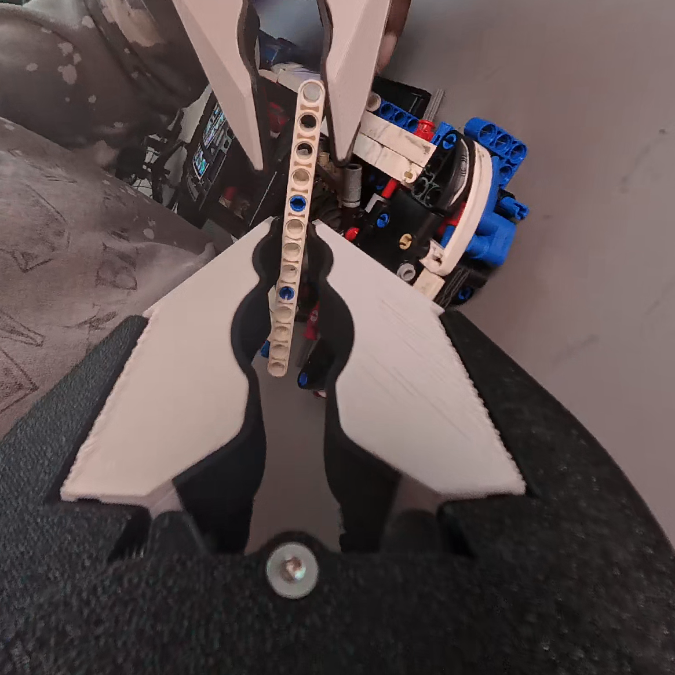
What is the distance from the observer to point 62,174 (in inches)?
11.67

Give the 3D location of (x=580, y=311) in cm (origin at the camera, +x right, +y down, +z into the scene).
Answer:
(6.6, -0.9, 13.6)

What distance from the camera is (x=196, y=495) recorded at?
6.8 centimetres

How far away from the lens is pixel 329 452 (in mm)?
80

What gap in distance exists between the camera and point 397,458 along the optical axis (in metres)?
0.072

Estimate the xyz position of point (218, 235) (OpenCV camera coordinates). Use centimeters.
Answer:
(-11.0, -9.4, 40.4)

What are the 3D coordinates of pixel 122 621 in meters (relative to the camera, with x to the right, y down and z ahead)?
(-0.022, 0.028, 0.050)

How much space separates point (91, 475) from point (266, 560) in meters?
0.029

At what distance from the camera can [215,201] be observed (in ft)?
0.752

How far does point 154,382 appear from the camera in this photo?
0.079 m

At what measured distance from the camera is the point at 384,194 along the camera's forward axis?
0.533ft

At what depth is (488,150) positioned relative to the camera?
15.1 cm

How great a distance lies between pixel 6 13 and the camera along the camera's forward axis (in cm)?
29.8

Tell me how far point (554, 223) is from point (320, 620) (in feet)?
0.435
